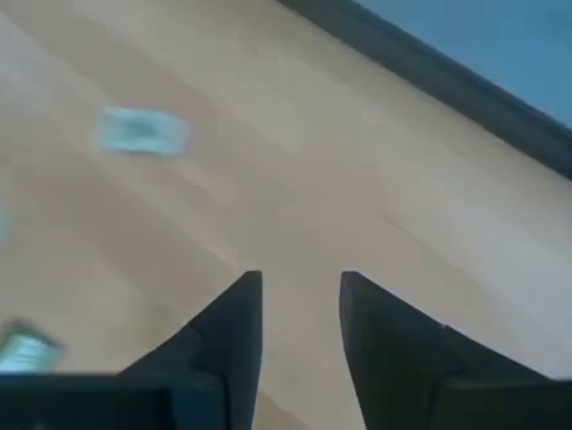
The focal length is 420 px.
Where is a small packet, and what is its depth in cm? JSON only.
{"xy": [143, 130], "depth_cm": 31.4}
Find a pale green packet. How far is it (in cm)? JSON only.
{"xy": [25, 352], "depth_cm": 27.4}
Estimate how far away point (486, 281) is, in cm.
27.3
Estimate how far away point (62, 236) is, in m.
0.296
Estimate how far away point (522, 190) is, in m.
0.288
